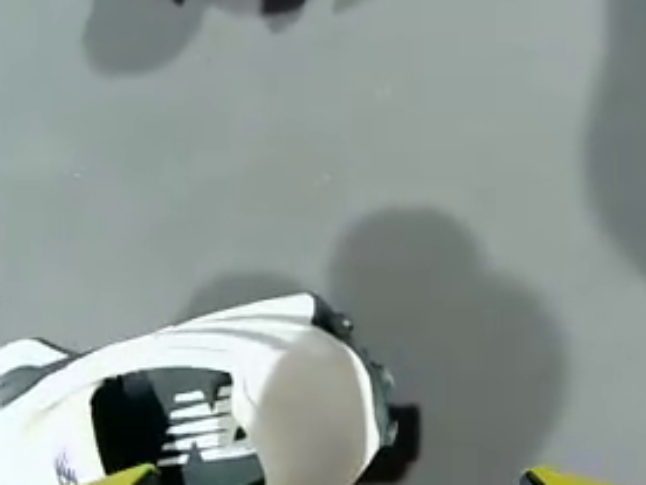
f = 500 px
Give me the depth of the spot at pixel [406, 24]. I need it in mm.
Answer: 251
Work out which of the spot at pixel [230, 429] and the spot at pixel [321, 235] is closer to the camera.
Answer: spot at pixel [230, 429]
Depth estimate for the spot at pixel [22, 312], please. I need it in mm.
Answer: 239
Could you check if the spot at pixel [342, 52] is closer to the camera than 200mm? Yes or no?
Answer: No
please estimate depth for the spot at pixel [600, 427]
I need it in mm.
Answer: 220
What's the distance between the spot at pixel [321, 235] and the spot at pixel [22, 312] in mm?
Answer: 173
